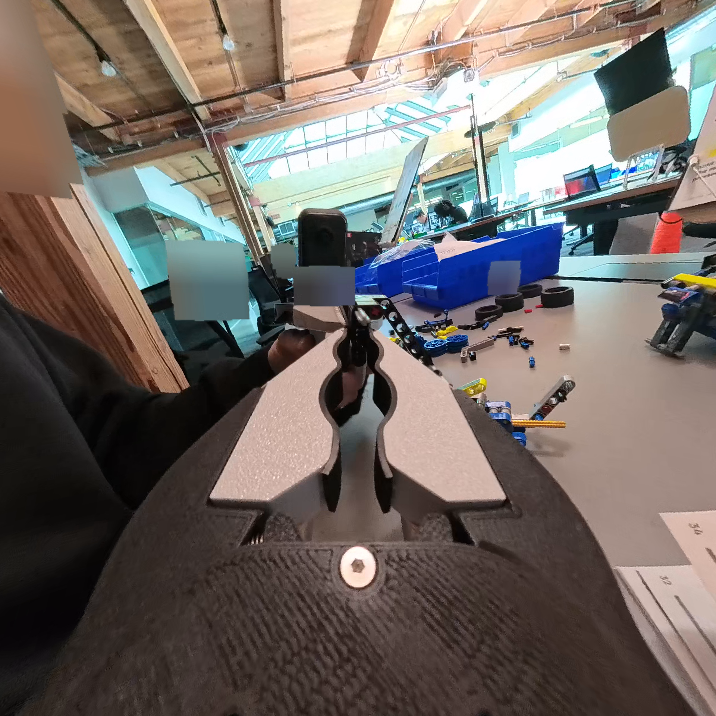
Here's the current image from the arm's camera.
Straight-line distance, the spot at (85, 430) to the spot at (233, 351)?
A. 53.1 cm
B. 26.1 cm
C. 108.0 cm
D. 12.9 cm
C.
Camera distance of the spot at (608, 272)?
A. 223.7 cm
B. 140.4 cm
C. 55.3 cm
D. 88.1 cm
C.
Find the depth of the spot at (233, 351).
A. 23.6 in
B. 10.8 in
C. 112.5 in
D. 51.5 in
D.
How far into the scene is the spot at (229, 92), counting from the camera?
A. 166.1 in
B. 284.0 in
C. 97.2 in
A.
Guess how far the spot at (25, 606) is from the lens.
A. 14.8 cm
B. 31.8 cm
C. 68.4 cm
A.
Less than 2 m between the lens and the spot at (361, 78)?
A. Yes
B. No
B.
